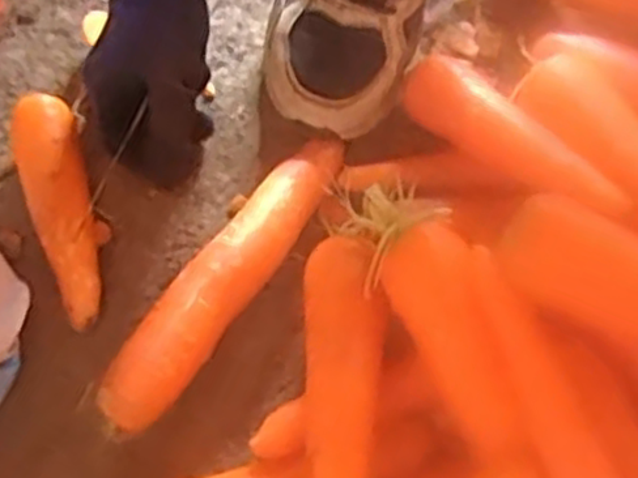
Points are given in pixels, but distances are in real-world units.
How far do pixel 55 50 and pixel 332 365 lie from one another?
12.38 inches

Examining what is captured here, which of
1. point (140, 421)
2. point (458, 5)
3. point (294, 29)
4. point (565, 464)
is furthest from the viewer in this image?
point (458, 5)

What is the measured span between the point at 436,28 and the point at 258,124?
14.4 cm

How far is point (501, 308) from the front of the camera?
0.448 meters

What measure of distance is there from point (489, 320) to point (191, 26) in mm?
255

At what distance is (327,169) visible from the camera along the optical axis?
542 mm

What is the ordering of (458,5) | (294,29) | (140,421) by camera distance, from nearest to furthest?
(140,421) → (294,29) → (458,5)

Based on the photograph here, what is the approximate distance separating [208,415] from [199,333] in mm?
58

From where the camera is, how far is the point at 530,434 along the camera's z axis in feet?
1.421

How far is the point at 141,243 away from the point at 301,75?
150 millimetres

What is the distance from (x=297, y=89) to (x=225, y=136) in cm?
6.5

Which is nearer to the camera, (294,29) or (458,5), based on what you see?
(294,29)

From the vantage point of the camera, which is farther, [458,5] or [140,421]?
[458,5]

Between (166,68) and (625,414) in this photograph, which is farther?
(166,68)

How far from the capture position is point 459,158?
1.797 feet

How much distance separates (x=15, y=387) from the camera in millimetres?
518

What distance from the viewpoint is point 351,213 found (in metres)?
0.530

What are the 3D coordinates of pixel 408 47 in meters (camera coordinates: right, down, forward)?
(0.058, -0.123, 0.554)

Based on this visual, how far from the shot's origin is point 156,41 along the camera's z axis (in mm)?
515

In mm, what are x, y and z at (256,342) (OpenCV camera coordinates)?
(-39, 65, 536)

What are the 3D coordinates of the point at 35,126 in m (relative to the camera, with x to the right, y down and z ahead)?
(-0.185, -0.074, 0.557)

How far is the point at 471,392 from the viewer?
0.446 metres

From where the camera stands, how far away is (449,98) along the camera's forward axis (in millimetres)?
557
